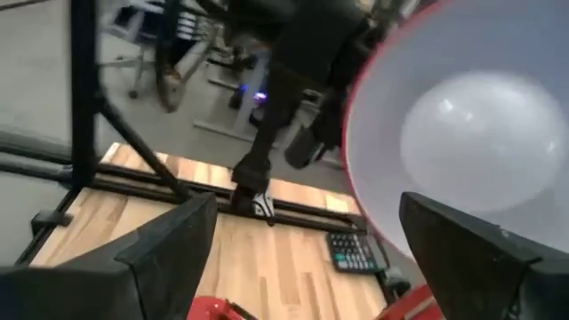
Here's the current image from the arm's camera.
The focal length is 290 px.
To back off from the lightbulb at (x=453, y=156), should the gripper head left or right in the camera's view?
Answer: left
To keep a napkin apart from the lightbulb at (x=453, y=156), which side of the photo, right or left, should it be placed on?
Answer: left
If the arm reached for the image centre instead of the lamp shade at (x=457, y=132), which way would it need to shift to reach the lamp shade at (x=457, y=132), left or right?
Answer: right
